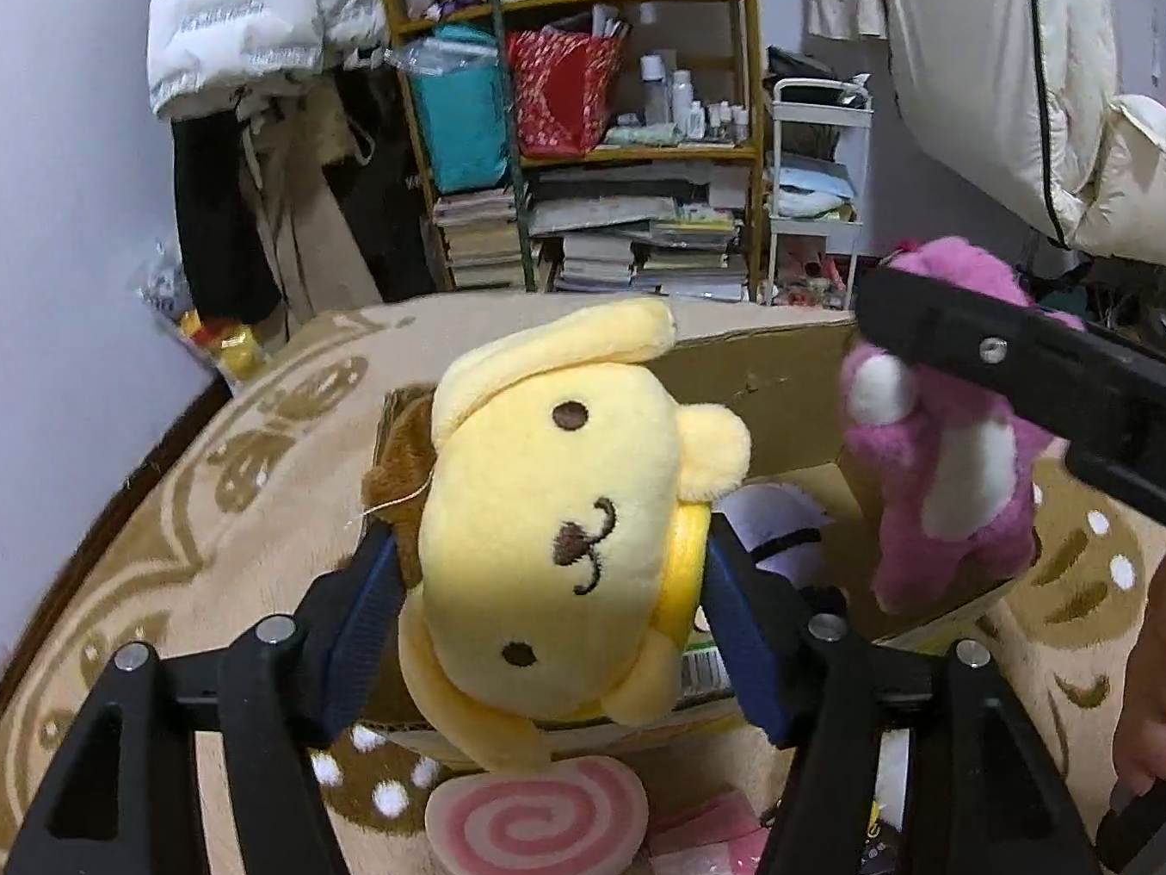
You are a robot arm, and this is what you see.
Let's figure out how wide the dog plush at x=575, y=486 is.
The dog plush at x=575, y=486 is roughly 5.6cm across.
